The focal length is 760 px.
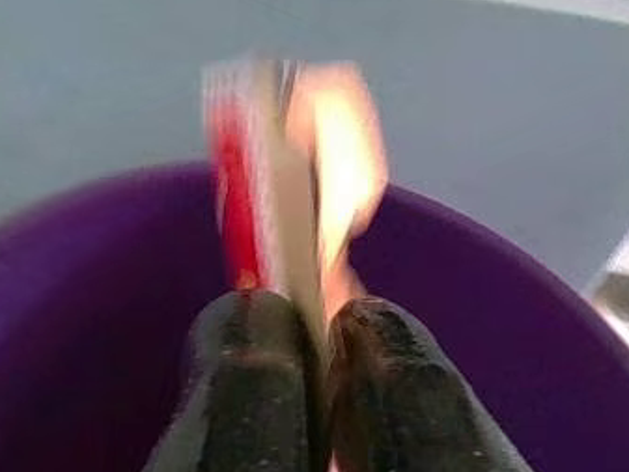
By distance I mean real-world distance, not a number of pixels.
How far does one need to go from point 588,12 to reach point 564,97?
0.130 ft

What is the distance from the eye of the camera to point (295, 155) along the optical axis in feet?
0.367

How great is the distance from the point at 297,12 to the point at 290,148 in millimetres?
210

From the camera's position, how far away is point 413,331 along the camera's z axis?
8.8 centimetres

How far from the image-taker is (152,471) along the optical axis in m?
0.066

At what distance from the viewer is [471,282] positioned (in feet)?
0.997

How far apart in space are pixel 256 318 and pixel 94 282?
227 millimetres

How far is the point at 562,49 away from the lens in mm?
334

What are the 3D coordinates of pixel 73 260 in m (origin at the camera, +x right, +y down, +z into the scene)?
(-0.093, 0.009, 0.285)

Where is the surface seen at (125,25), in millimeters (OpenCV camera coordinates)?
(-76, -85, 303)

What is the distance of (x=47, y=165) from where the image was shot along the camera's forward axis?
1.120ft

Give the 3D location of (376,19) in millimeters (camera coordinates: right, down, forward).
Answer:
(24, -88, 315)

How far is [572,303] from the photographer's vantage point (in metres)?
0.285

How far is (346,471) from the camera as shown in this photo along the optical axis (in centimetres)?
7.7

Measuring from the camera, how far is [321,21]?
31.2cm
